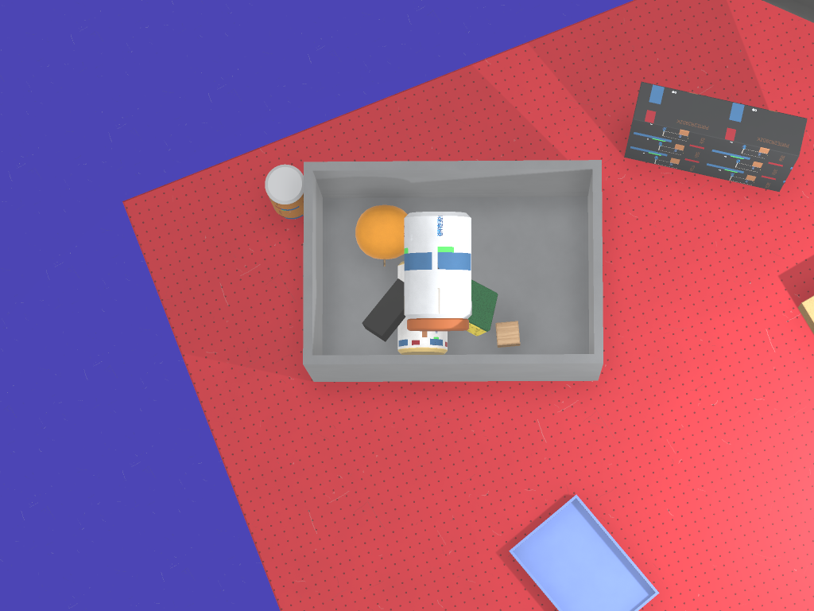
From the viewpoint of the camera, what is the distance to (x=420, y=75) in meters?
5.02

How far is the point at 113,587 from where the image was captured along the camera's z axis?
4.93 meters

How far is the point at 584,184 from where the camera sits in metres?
3.97

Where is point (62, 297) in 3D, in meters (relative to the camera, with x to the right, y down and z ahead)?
(-0.569, -0.012, 4.996)

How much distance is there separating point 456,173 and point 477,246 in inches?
7.89

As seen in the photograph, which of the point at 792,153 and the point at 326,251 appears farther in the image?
the point at 326,251

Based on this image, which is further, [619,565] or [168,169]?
[168,169]

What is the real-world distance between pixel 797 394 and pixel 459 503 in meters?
0.47

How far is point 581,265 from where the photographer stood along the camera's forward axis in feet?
13.31

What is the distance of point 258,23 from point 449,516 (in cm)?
130.4

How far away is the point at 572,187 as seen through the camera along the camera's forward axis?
3.99 meters

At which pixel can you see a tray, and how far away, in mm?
(582, 564), 4005 mm

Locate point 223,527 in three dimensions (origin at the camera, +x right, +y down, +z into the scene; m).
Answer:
(-0.299, 0.362, 4.940)

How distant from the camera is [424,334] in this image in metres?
3.98

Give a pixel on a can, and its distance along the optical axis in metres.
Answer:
(286, 191), 3.948 metres

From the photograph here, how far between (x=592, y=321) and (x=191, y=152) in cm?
131.4

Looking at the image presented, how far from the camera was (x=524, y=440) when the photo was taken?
403.2cm

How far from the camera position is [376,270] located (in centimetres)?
406.4

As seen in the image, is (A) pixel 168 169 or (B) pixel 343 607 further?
(A) pixel 168 169
